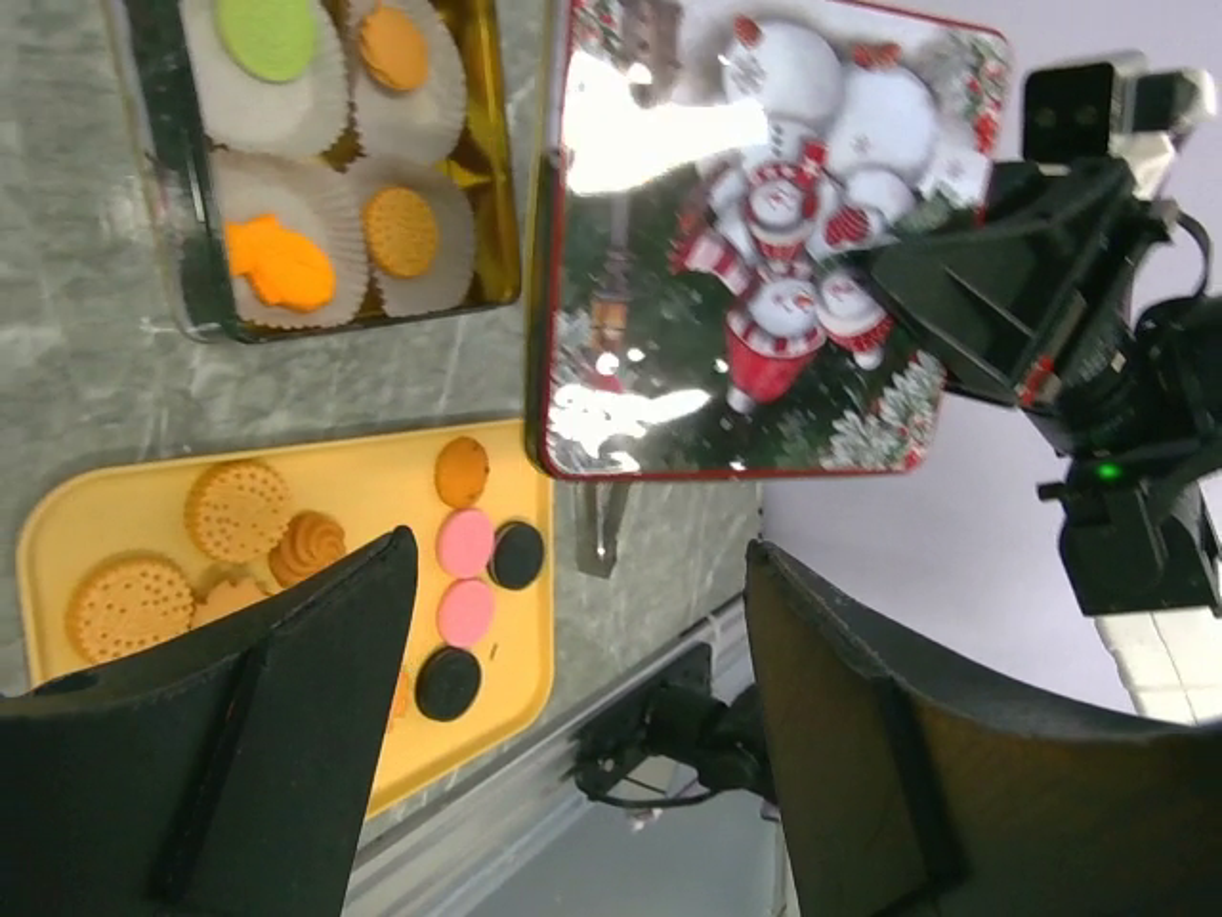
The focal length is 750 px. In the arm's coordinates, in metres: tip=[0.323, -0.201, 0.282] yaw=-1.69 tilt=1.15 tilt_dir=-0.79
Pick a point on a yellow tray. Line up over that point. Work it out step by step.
Yellow tray: at (371, 482)
Where the gripper would land: (78, 470)
Error right in the picture ≈ 0.143 m
Error up in the picture ≈ -0.017 m
Picture right, in the arm's axes = (cos(yaw), sin(yaw)) = (cos(-1.69), sin(-1.69)) = (-0.119, -0.993)
Picture up, in the arm's axes = (-sin(yaw), cos(yaw)) = (0.993, -0.119)
Move = error right × picture right + error up × picture up = 0.143 × (-0.119, -0.993) + (-0.017) × (0.993, -0.119) = (-0.034, -0.140) m
New position = tip + move = (0.323, -0.201) + (-0.034, -0.140) = (0.289, -0.341) m
Distance to move = √((-0.034)² + (-0.140)²) = 0.144 m
Lined up already (within 0.02 m)? 0.144 ≥ 0.02, so no
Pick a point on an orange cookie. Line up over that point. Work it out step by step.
Orange cookie: at (134, 602)
Where the gripper would land: (78, 470)
Error right in the picture ≈ 0.016 m
Error up in the picture ≈ -0.058 m
Picture right, in the arm's axes = (cos(yaw), sin(yaw)) = (cos(-1.69), sin(-1.69)) = (-0.119, -0.993)
Picture up, in the arm's axes = (-sin(yaw), cos(yaw)) = (0.993, -0.119)
Move = error right × picture right + error up × picture up = 0.016 × (-0.119, -0.993) + (-0.058) × (0.993, -0.119) = (-0.059, -0.009) m
New position = tip + move = (0.323, -0.201) + (-0.059, -0.009) = (0.264, -0.210) m
Distance to move = √((-0.059)² + (-0.009)²) = 0.060 m
Lined up already (within 0.02 m)? 0.060 ≥ 0.02, so no
